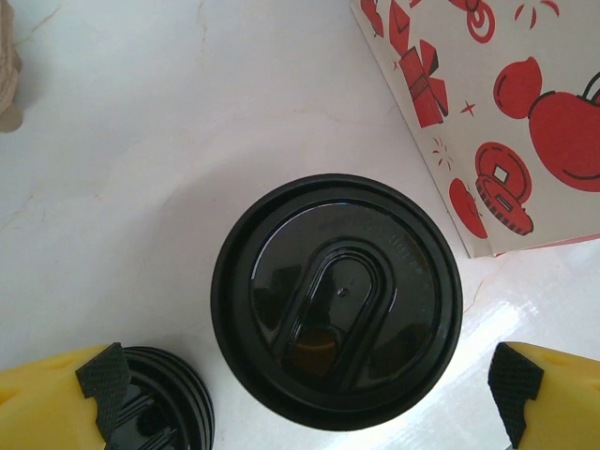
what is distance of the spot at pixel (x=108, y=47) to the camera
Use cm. roughly 26.4 cm
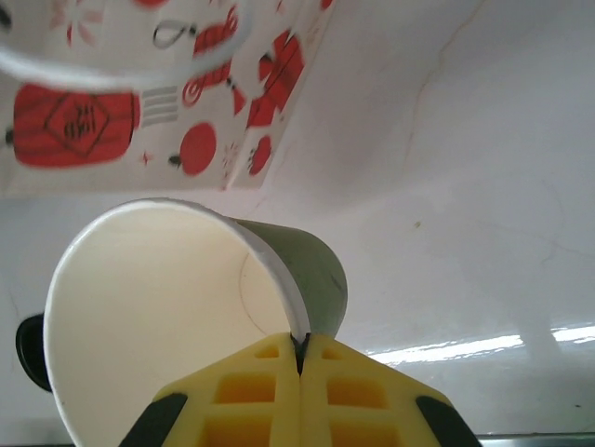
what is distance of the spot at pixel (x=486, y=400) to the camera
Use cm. roughly 27.5 cm
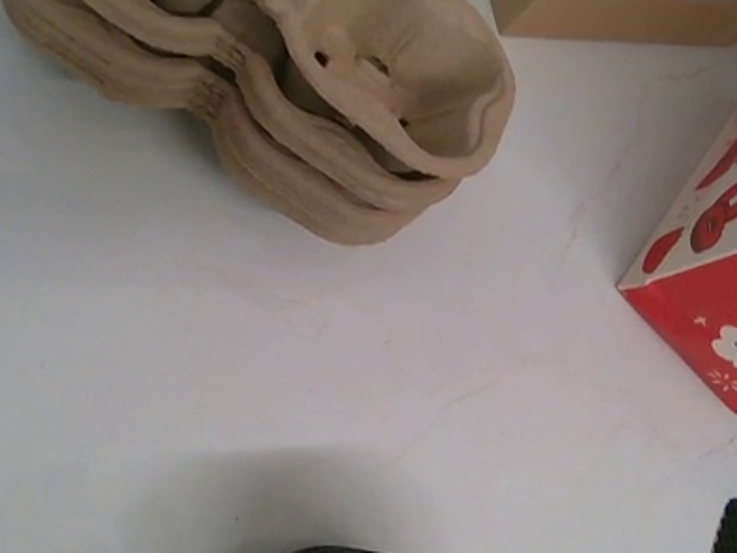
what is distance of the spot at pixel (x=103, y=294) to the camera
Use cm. roughly 32.8 cm
